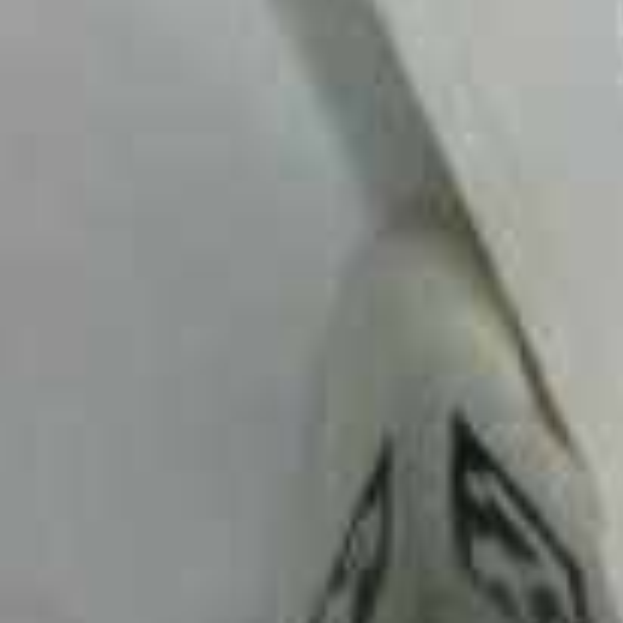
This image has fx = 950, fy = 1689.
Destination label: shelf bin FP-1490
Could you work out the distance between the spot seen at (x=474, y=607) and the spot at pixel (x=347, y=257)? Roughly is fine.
0.08 m.
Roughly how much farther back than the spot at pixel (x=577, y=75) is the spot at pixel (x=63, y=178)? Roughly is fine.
0.04 m.
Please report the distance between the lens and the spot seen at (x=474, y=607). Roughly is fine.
0.09 m.
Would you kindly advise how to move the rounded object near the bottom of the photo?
Please move it slowly and gently, taking care not to scrape it against the straight edge beside it.
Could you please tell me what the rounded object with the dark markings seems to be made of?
It looks like it may be smooth plastic, though the photo is too blurry to be certain.
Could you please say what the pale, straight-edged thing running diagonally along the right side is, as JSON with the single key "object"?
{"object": "a pale panel or board-like piece, exact identity unclear"}
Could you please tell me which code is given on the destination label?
The code on the destination label is FP-1490.
